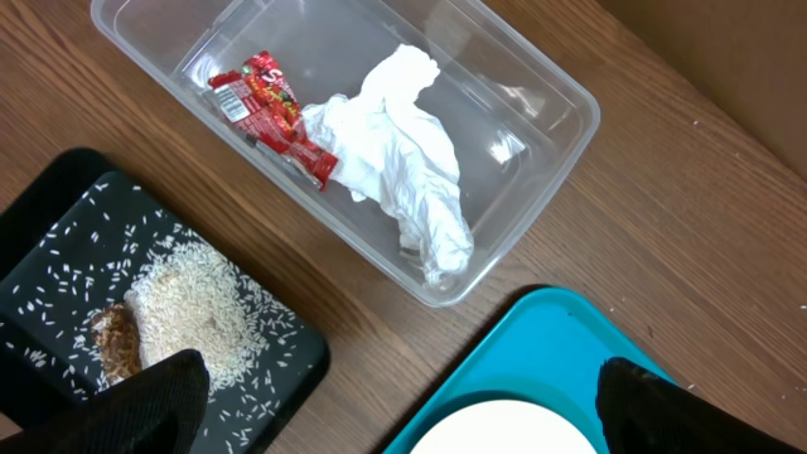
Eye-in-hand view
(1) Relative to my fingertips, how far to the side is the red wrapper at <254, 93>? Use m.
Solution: Left 0.129 metres.
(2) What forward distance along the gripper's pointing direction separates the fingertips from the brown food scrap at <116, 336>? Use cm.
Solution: Approximately 18.2 centimetres.
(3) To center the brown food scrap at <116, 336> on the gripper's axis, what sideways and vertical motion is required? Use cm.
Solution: Left 23.0 centimetres, then down 14.7 centimetres.
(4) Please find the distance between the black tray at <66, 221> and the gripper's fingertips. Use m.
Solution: Approximately 0.386 metres.
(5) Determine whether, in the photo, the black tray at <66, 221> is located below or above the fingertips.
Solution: Above.
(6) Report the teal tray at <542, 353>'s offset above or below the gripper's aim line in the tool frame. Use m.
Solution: Down 0.194 metres.
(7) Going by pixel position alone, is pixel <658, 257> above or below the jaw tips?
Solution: Above.
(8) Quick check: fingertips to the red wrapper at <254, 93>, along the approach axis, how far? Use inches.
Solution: Approximately 11.5 inches.
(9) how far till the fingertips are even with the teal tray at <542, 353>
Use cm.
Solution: Approximately 21.4 centimetres.
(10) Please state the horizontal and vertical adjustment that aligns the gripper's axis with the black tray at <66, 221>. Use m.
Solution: Left 0.290 metres, then down 0.075 metres.
